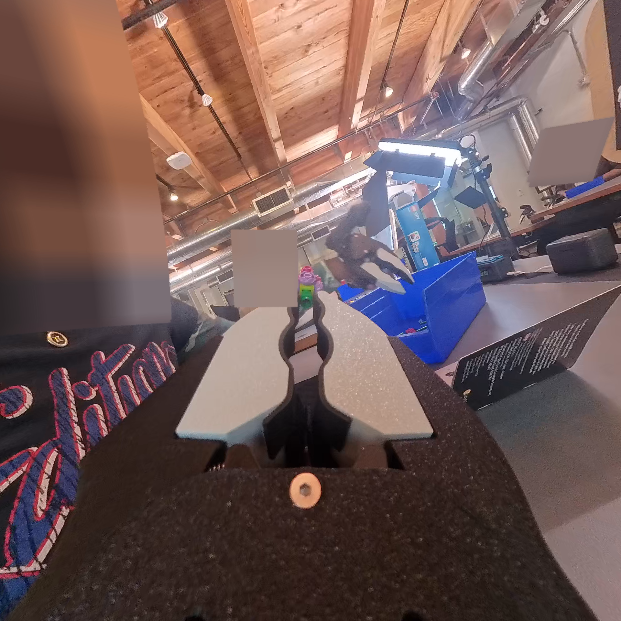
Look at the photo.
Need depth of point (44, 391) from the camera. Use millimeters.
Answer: Maybe 207mm.
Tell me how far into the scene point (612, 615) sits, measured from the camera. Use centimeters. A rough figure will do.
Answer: The camera is 10cm from point (612, 615).
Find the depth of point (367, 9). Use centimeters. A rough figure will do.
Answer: That's 247cm.
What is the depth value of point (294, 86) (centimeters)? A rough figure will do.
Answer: That's 332cm.
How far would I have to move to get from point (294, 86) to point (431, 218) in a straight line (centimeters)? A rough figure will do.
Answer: Around 272cm, point to point.
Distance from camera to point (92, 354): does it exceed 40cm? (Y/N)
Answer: N
